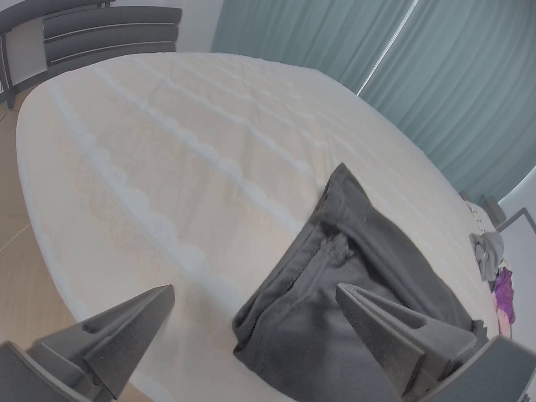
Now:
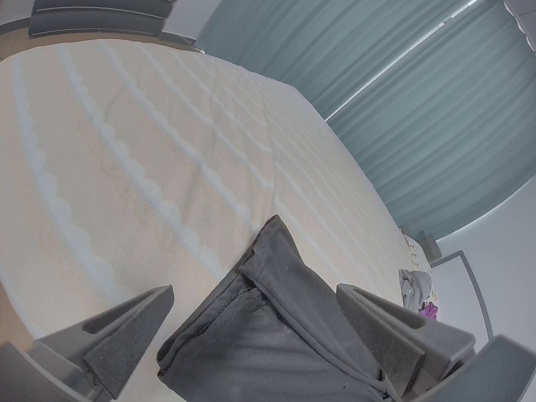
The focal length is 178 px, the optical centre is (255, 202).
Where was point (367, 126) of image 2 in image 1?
[401, 91]
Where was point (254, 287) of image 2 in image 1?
[338, 233]
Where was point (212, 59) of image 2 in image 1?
[233, 56]
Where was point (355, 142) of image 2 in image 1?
[393, 111]
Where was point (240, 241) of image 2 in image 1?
[309, 195]
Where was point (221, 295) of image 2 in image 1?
[302, 247]
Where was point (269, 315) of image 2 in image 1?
[359, 270]
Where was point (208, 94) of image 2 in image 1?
[239, 80]
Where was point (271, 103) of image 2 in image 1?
[300, 82]
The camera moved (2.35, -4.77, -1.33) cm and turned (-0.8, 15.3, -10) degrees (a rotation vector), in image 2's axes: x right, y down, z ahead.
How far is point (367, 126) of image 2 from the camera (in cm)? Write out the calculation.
In image 1: (401, 91)
Lens distortion: too large to triangulate
Depth ≈ 126.6 cm
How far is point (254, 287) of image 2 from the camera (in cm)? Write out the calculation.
In image 1: (338, 233)
Lens distortion: too large to triangulate
Depth ≈ 16.1 cm
